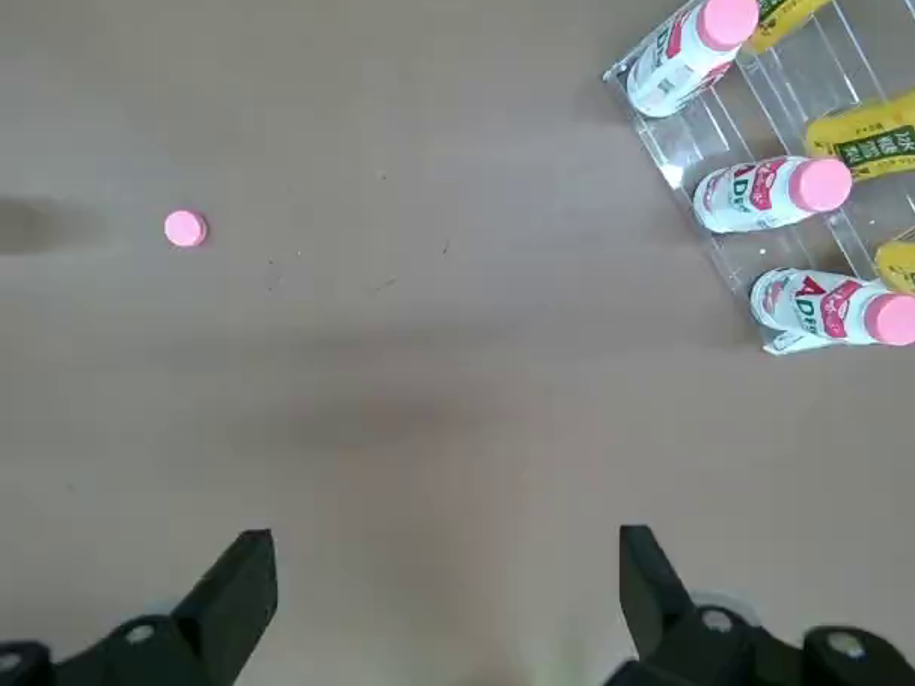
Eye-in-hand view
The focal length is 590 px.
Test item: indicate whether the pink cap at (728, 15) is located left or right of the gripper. right
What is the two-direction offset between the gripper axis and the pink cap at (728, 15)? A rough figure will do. 18 centimetres to the right; 25 centimetres up
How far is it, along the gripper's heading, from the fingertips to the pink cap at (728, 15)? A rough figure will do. 29 centimetres
